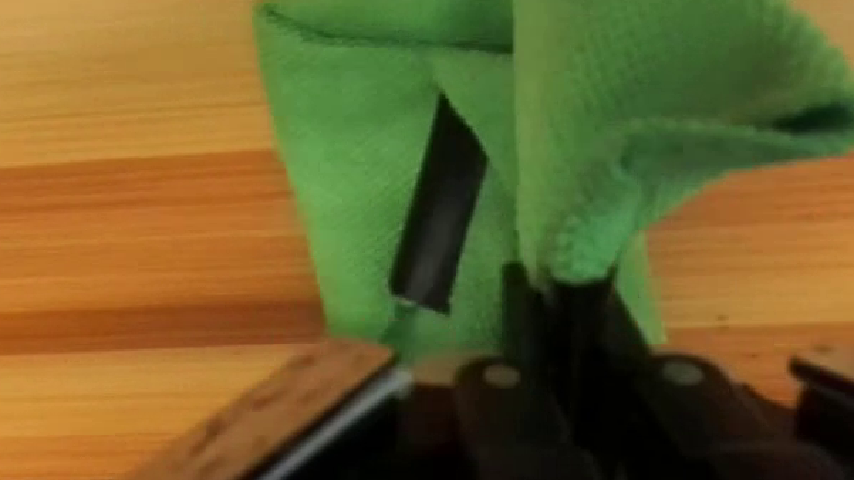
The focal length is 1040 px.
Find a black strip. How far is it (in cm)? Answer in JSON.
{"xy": [445, 206], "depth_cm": 23.6}
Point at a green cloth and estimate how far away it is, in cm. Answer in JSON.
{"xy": [574, 77], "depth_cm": 15.8}
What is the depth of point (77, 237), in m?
0.280
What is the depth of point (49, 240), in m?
0.281
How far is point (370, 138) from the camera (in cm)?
24.0
